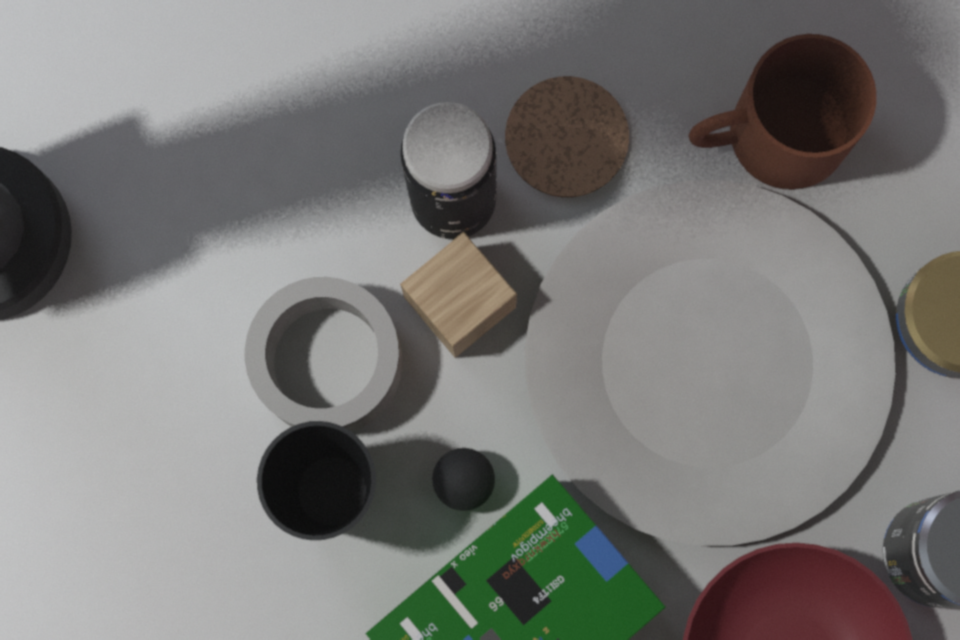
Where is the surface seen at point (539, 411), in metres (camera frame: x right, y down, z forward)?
(0.041, 0.063, 1.169)

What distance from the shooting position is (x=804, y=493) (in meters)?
1.160

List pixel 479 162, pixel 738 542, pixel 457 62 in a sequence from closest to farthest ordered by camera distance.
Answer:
1. pixel 479 162
2. pixel 738 542
3. pixel 457 62

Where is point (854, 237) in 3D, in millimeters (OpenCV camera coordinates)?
(264, -58, 1203)

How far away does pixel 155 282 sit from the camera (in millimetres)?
1203

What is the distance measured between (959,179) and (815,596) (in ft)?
1.026

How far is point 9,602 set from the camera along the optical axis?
1167mm

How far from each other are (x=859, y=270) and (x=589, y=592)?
297 millimetres

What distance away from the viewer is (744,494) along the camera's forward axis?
1164 mm

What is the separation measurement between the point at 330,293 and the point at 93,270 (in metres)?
0.181

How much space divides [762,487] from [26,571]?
1.665 ft

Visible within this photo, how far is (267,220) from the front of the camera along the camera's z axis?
1209 mm

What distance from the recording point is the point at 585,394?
1.178 metres

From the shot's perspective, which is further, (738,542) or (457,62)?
(457,62)

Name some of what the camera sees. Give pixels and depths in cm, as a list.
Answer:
- coaster (567, 136): 121.3 cm
- plate (709, 362): 118.5 cm

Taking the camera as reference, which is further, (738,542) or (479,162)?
(738,542)

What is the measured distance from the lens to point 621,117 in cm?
121.5

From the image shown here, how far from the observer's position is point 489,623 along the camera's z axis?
1.098 meters
